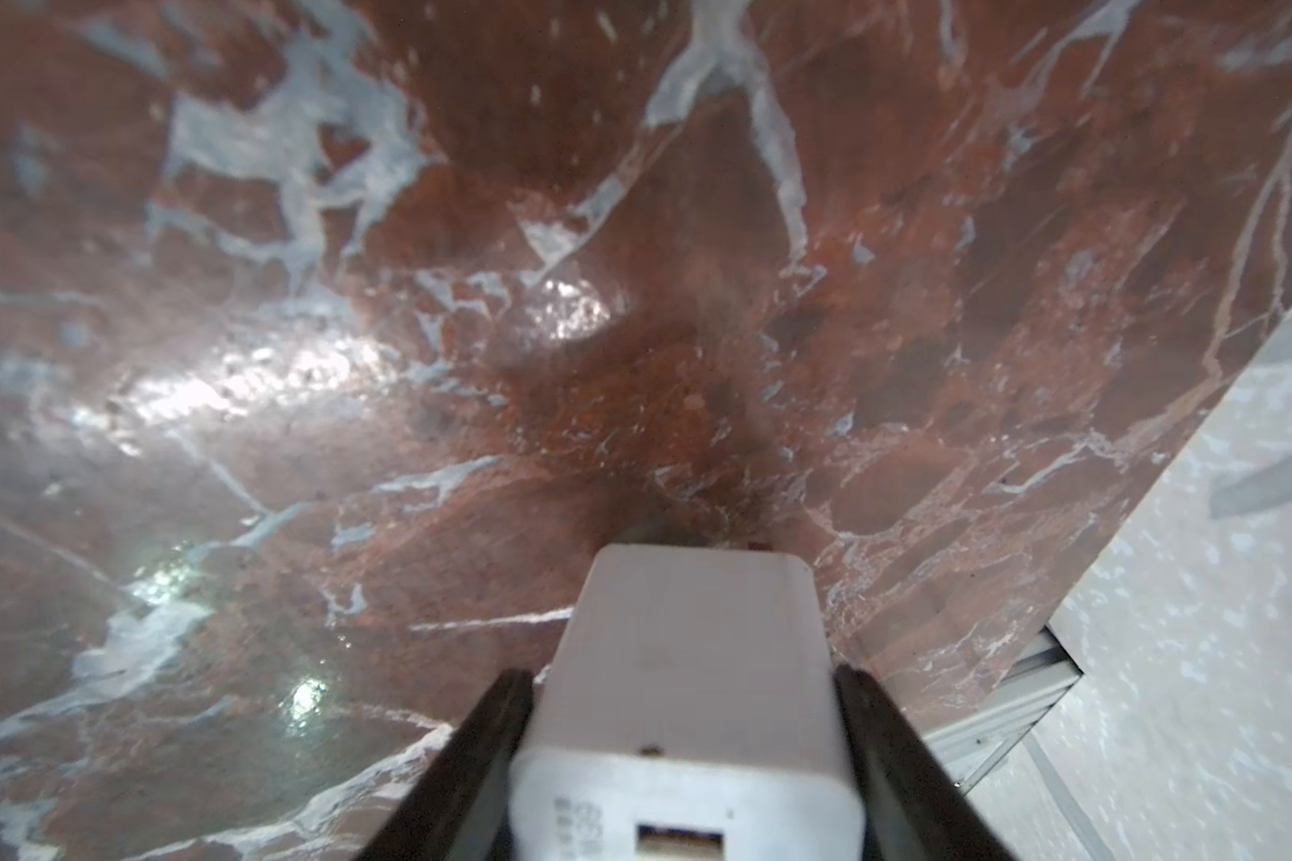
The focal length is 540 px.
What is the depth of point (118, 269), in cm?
6.5
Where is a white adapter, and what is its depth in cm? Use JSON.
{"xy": [682, 748], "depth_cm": 7.2}
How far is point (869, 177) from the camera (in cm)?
8.6
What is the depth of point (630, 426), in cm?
10.4
